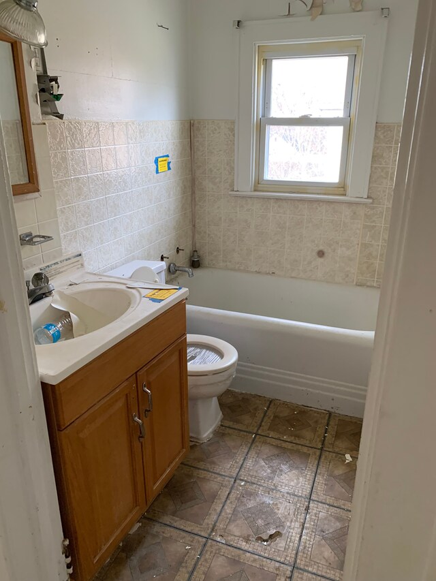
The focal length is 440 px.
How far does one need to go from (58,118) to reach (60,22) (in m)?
0.37

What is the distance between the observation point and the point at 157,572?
4.87 ft

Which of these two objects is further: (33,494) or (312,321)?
(312,321)

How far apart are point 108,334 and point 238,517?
932 mm

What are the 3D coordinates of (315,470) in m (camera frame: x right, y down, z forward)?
(0.43, 0.79, 1.93)

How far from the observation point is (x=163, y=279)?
2.46 meters

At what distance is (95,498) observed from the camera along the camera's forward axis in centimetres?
131

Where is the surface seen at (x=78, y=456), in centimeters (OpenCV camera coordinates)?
(-39, 46, 122)

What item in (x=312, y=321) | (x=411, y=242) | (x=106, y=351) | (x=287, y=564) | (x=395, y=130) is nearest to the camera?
(x=411, y=242)

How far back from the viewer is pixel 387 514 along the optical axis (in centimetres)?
52

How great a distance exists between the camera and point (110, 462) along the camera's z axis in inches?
53.6

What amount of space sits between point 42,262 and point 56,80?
27.7 inches

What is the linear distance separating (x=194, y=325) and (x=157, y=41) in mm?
1610

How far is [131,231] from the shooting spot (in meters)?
2.43

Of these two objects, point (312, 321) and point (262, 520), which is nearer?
point (262, 520)

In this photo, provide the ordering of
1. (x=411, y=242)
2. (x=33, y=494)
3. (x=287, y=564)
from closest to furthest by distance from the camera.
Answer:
(x=411, y=242) → (x=33, y=494) → (x=287, y=564)

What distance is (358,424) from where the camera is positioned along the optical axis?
2234 millimetres

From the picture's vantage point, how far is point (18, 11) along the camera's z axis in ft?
4.08

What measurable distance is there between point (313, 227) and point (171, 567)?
2144mm

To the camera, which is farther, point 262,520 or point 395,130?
point 395,130

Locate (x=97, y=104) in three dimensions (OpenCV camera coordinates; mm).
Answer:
(-554, -857, 2025)

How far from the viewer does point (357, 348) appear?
220cm

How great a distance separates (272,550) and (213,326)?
1.17 metres
